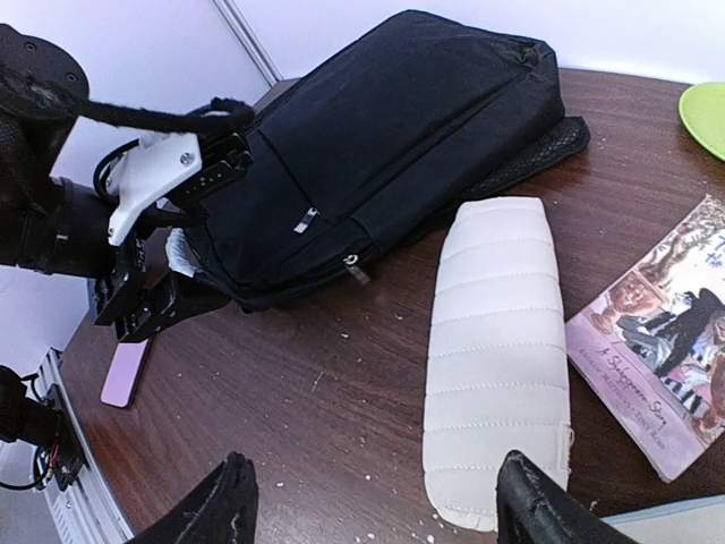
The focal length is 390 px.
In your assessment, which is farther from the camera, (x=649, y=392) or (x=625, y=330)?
(x=625, y=330)

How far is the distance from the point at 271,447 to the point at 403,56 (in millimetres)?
406

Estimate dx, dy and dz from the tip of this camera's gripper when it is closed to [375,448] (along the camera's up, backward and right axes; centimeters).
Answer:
(-6.9, -15.6, 0.3)

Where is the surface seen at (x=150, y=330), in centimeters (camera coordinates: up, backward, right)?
(-3.8, -21.4, -13.8)

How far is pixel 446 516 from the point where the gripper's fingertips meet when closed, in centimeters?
11.4

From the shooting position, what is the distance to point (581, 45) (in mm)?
383

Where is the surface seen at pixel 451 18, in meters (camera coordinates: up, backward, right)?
(0.355, -0.455, 0.118)

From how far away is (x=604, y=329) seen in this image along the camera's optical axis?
0.221 meters

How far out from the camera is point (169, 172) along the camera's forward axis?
182 millimetres

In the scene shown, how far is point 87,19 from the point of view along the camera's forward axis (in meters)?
0.444

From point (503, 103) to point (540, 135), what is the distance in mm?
45

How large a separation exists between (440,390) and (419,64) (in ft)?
1.058

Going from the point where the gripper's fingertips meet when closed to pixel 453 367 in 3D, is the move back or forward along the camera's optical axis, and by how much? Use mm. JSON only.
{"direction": "forward", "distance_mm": 125}

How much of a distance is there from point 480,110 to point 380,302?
0.195 m

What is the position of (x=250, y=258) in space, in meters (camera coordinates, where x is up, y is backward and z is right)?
(0.010, -0.330, -0.104)

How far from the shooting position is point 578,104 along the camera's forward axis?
357mm

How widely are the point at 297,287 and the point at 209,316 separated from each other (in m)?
0.145

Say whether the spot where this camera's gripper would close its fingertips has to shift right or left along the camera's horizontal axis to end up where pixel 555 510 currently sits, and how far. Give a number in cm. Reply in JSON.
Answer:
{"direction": "right", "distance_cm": 3.5}

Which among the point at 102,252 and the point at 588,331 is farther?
the point at 588,331

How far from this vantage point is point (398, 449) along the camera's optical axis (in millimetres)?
241

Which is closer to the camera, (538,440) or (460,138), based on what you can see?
(538,440)

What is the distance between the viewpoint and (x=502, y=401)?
0.188 m

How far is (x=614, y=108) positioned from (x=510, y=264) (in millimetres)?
269

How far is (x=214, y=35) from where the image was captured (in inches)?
25.58

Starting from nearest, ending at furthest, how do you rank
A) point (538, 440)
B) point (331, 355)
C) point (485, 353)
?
point (538, 440) < point (485, 353) < point (331, 355)

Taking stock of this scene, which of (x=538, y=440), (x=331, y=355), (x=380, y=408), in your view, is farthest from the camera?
(x=331, y=355)

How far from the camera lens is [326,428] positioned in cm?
27.0
